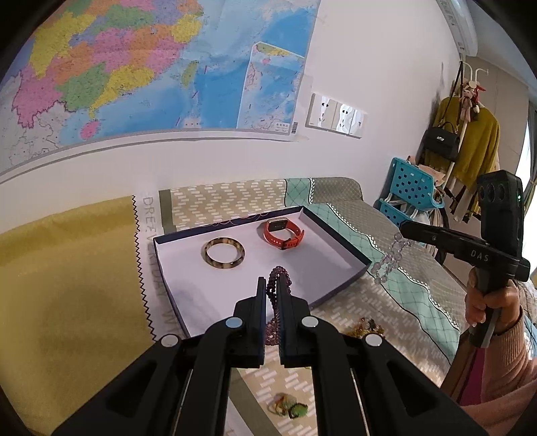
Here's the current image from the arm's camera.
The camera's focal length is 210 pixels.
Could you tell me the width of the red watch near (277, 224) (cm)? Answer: 6.9cm.
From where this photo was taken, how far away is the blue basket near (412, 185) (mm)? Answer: 734mm.
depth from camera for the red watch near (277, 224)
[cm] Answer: 37.9cm.
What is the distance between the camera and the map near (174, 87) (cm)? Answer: 25.1cm.
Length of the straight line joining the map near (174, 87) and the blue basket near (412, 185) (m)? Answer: 0.931m.
